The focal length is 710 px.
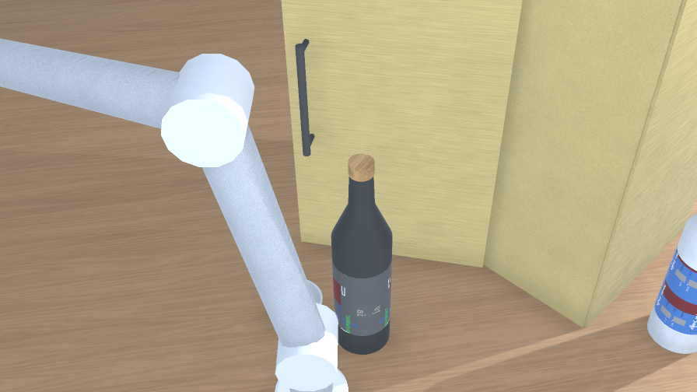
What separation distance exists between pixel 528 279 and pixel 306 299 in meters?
0.411

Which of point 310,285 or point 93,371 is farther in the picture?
point 310,285

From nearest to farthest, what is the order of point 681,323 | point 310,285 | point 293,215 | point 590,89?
point 590,89
point 681,323
point 310,285
point 293,215

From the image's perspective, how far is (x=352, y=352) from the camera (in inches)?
38.02

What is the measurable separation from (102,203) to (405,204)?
540 millimetres

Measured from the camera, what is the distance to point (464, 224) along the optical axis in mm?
1034

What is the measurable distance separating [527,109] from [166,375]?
0.584 m

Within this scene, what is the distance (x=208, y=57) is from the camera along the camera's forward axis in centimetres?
61.9

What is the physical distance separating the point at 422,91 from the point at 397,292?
312mm

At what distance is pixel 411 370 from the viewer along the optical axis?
94.2cm

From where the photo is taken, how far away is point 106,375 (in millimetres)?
945

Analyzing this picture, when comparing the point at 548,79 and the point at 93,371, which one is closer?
the point at 548,79

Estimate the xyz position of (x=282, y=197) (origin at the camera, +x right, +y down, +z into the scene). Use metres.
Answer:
(-0.113, 0.003, 1.221)

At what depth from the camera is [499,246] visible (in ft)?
3.427

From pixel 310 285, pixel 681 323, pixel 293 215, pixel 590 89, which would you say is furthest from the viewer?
pixel 293 215

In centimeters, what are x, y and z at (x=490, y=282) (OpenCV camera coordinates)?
(21.3, 13.0, 106.1)

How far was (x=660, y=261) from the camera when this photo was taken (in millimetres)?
1089

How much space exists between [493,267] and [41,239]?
0.725 metres

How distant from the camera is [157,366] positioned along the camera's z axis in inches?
37.57

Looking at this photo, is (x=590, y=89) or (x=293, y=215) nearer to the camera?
(x=590, y=89)

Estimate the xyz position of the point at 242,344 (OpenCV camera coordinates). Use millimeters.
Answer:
(-147, 206, 980)

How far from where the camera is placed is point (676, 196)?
1008mm

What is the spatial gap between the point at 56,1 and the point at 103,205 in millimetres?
891
